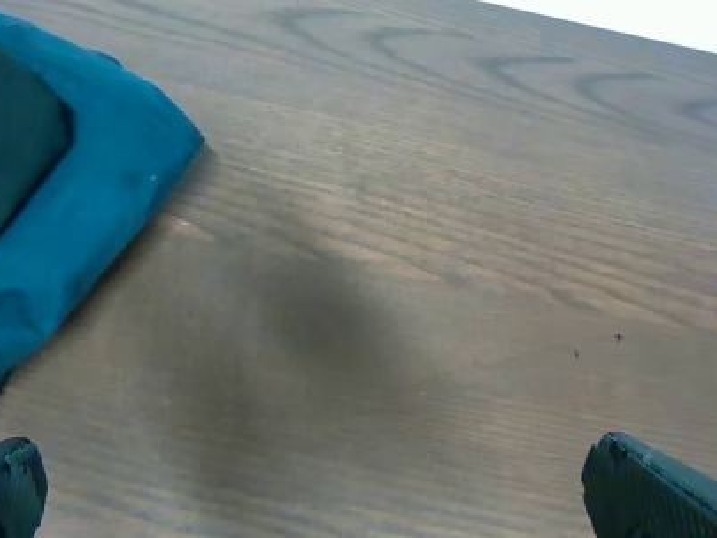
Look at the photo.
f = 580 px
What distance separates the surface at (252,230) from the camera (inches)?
15.7
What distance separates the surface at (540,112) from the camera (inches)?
20.7
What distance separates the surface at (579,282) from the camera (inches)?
17.2
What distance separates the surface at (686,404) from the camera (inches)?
15.8
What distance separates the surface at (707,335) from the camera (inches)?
17.1
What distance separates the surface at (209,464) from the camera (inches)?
12.4
